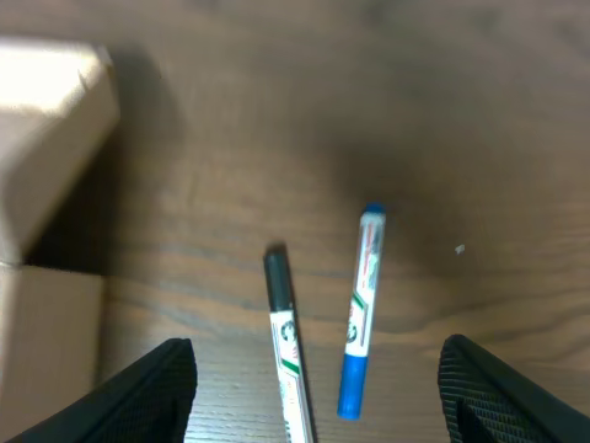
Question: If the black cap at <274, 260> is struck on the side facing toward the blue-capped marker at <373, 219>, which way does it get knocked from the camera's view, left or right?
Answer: left

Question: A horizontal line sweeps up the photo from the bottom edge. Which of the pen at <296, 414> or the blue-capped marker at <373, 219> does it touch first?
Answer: the pen

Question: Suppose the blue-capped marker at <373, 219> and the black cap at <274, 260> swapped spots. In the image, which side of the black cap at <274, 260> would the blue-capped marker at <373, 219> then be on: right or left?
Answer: left

